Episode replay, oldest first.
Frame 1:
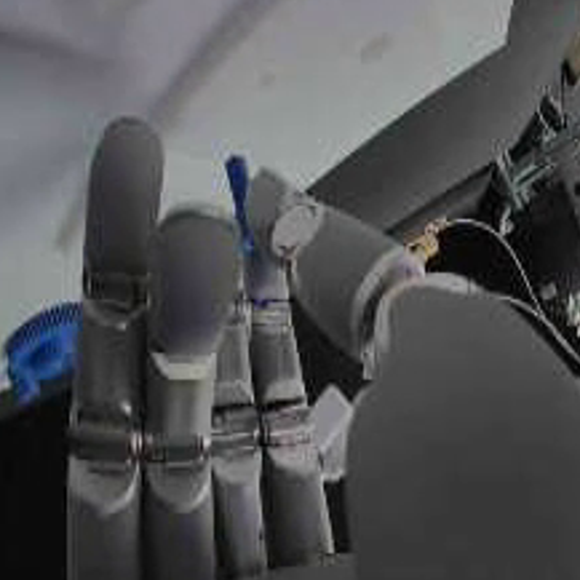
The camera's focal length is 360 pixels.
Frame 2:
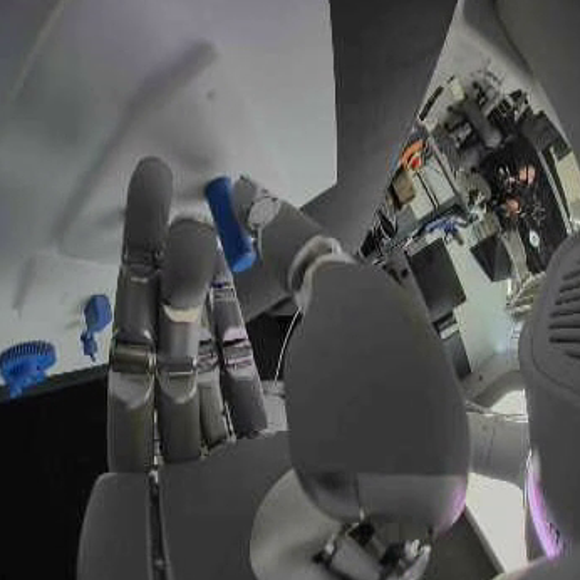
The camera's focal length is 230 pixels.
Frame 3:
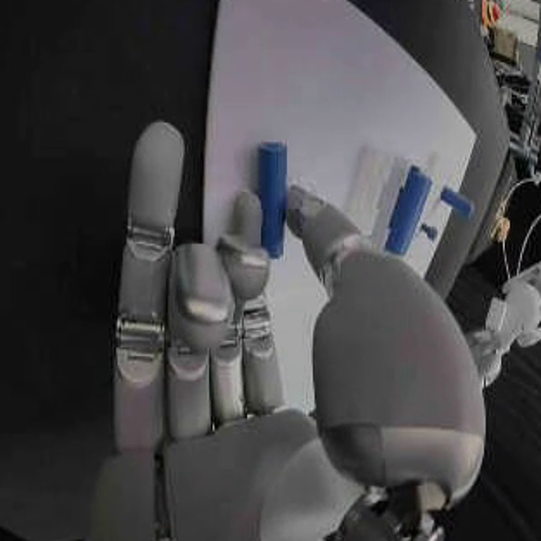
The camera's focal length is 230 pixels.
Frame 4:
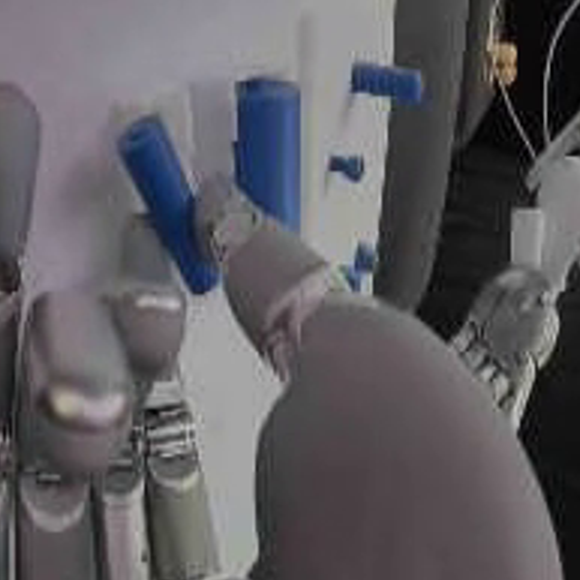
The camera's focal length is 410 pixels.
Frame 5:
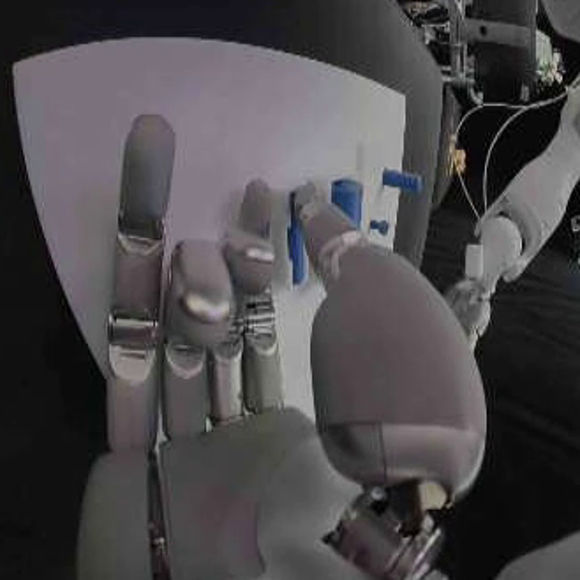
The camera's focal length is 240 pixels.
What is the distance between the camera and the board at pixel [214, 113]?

0.096 metres

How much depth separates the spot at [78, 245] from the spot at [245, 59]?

0.031 metres

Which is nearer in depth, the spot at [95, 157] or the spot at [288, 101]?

The spot at [95, 157]

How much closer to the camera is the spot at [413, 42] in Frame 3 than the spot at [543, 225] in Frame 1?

0.933 metres

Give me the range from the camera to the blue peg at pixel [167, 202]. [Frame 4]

0.116 metres

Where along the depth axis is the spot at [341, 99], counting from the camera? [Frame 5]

0.165 metres

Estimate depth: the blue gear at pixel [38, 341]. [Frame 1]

0.185 metres

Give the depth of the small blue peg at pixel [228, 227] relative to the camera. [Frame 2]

0.111 metres

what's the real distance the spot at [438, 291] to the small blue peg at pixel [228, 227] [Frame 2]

1.219 metres

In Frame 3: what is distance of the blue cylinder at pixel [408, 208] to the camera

0.165 metres

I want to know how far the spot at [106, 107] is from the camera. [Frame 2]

0.055 metres

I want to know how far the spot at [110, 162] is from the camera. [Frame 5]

0.069 metres

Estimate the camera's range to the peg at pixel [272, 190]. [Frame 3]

0.114 metres

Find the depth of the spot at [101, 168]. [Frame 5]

0.067 metres

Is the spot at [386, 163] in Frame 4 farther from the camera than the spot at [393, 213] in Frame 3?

Yes

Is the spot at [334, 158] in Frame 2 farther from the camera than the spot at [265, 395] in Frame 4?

No

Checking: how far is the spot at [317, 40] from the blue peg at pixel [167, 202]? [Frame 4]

0.139 metres

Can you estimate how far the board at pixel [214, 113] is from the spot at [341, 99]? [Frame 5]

0.118 metres

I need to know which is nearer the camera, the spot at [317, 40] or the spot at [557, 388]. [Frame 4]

The spot at [317, 40]

